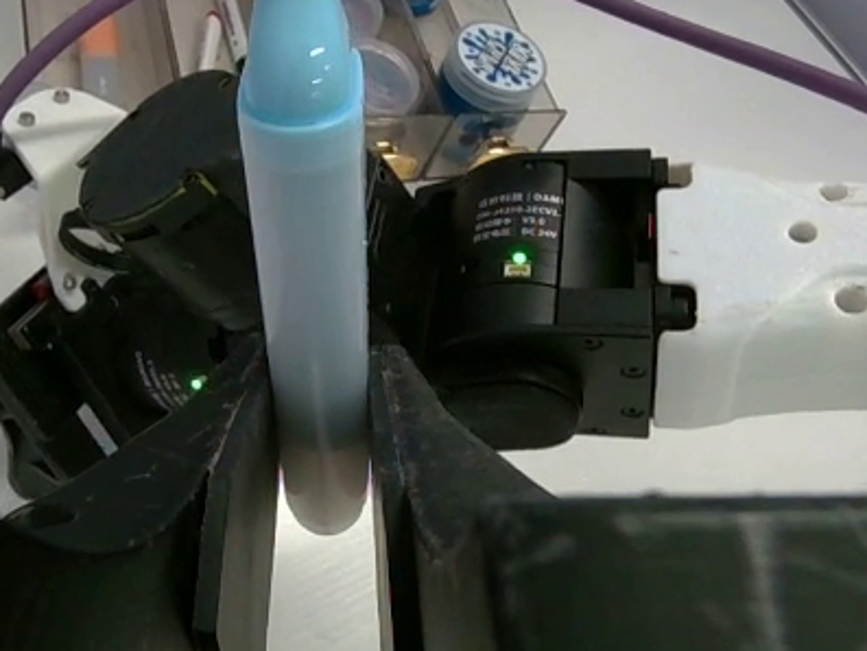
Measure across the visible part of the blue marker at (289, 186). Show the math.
Actual size ≈ 1.4 cm
Edge pixels: (247, 188), (363, 185)
Size in the image = sqrt((363 - 247)^2 + (188 - 185)^2) = 116 px
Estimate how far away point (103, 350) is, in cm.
30.6
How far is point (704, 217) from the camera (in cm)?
23.1
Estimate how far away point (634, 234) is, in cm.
24.2
